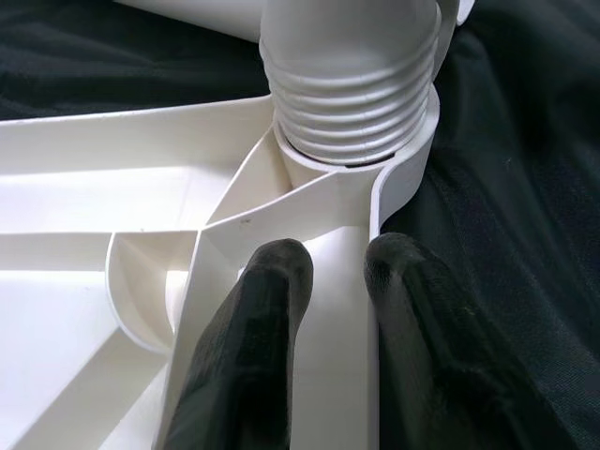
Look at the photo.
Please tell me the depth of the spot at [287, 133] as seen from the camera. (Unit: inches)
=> The distance from the camera to the spot at [287, 133] is 5.3 in.
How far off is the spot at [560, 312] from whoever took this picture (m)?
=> Relative to the camera, the spot at [560, 312] sits at a depth of 0.136 m.
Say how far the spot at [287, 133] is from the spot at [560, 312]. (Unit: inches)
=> The distance separating the spot at [287, 133] and the spot at [560, 312] is roughly 4.6 in.
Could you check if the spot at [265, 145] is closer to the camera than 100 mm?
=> No.
